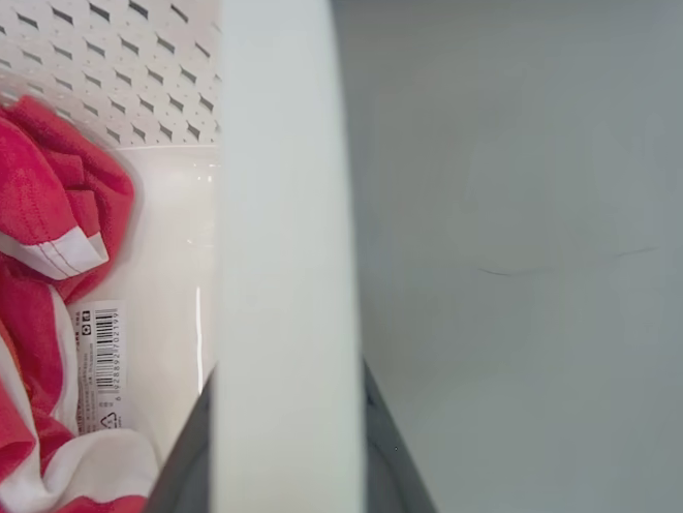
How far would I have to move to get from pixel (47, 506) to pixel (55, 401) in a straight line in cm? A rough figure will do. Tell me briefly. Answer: They're about 4 centimetres apart.
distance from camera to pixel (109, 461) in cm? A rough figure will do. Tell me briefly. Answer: Roughly 17 centimetres from the viewpoint.
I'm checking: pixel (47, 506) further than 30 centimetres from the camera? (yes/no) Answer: no
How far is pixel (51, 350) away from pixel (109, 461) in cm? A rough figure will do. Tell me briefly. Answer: About 5 centimetres.
